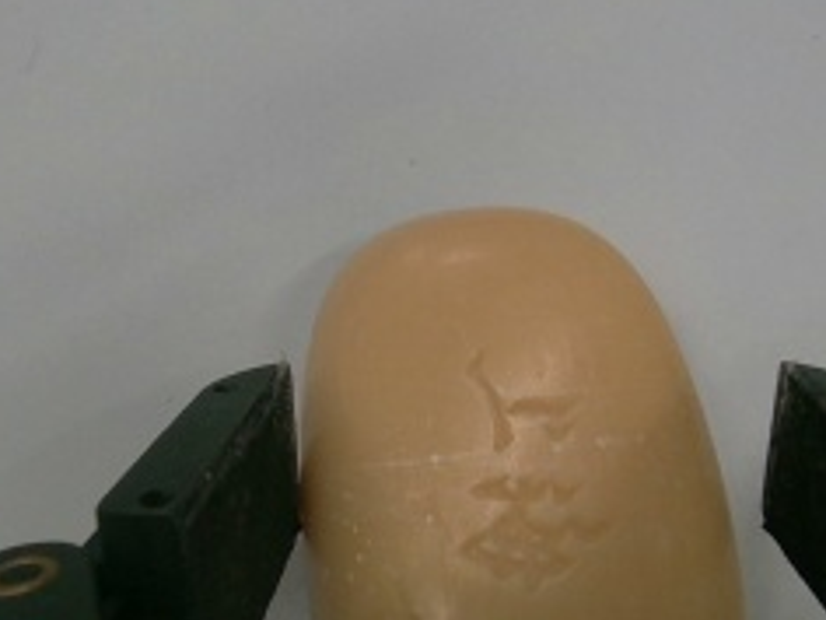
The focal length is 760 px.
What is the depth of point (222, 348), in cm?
12.9
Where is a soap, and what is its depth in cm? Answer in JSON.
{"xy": [530, 607], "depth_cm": 7.6}
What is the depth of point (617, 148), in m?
0.148
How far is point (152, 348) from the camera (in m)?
0.129
